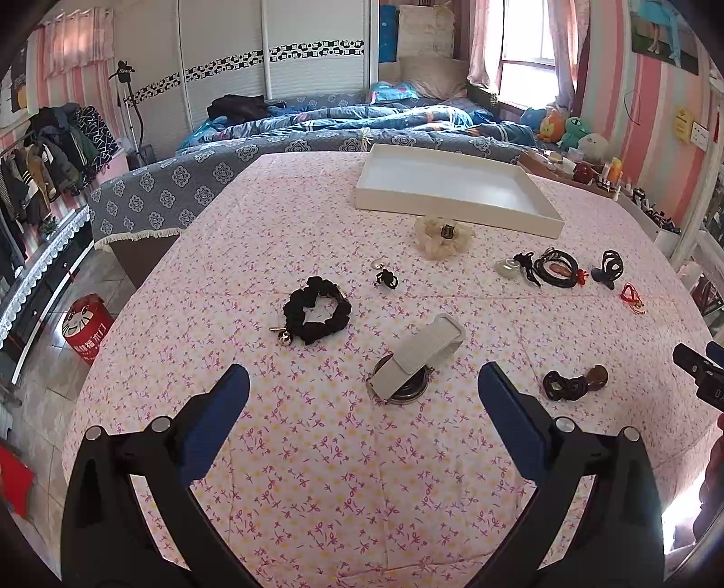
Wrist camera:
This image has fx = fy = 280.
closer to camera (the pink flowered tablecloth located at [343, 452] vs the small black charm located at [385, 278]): The pink flowered tablecloth.
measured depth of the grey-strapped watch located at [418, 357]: 19cm.
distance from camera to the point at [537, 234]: 37cm.
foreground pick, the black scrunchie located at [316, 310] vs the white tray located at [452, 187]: The black scrunchie.
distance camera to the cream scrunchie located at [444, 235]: 34cm.
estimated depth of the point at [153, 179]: 79cm.
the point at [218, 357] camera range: 22cm.
